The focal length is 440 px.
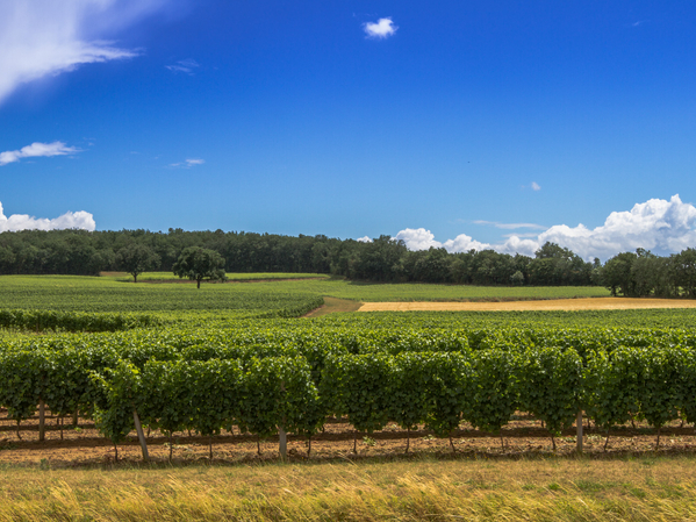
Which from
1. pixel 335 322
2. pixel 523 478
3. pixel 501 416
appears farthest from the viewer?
pixel 335 322

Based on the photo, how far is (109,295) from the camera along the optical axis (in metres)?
65.0

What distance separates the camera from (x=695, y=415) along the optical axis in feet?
43.8

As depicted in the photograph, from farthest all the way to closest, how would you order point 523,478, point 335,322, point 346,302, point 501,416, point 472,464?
point 346,302 > point 335,322 > point 501,416 > point 472,464 > point 523,478

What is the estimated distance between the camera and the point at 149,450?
1378 centimetres

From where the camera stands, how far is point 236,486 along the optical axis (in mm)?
8631

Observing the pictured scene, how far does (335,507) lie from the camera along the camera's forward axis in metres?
7.59

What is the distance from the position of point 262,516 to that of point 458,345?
41.8ft

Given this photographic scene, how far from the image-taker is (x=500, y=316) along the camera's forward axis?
41735 millimetres

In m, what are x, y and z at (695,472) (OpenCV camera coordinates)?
(7.32, 4.48, 9.44)

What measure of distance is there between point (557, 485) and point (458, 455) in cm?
470

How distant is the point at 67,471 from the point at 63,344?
7396mm

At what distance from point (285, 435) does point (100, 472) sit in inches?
185

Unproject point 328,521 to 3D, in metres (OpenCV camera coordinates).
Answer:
(-0.34, 4.42, 7.47)

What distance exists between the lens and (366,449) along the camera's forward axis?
13441 millimetres

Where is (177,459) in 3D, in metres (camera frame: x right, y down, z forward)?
(-4.89, 5.69, 12.53)

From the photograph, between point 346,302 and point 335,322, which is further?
point 346,302

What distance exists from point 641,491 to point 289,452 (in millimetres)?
8914

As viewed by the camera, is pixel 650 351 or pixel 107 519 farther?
pixel 650 351

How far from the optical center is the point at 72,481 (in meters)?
9.33

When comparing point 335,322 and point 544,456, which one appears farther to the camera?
point 335,322

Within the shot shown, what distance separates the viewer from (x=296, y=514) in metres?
7.48

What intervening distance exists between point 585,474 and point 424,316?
98.1ft
